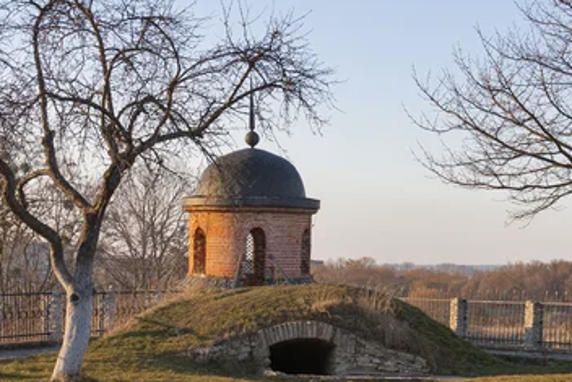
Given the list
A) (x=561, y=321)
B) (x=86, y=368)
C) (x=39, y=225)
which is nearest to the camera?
(x=39, y=225)

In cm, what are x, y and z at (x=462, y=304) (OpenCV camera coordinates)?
(464, 300, 2526)

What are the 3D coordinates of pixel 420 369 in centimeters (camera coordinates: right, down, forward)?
(266, 355, 1914)

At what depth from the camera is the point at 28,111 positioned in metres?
13.0

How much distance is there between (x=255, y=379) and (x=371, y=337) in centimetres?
316

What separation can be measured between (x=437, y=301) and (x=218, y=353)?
10049mm

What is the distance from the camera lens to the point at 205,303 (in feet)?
67.9

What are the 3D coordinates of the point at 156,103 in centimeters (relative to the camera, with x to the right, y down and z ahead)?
(-186, -127, 1404)

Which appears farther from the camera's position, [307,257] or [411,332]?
[307,257]

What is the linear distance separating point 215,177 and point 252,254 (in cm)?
215

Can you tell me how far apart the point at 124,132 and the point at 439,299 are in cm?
1477

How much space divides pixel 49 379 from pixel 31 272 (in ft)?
82.1

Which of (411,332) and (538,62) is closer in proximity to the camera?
(538,62)

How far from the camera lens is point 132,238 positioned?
44.5 meters

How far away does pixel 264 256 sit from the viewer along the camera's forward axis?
24.1 meters

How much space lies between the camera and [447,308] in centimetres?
2672

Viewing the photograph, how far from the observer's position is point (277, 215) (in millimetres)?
23686

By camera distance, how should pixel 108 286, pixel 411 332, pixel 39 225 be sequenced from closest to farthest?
pixel 39 225
pixel 411 332
pixel 108 286

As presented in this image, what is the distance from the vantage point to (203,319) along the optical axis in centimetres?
1955

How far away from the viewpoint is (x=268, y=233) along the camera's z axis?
937 inches

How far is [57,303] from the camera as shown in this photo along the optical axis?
73.8ft

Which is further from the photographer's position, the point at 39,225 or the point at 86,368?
the point at 86,368

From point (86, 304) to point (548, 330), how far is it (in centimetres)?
1354
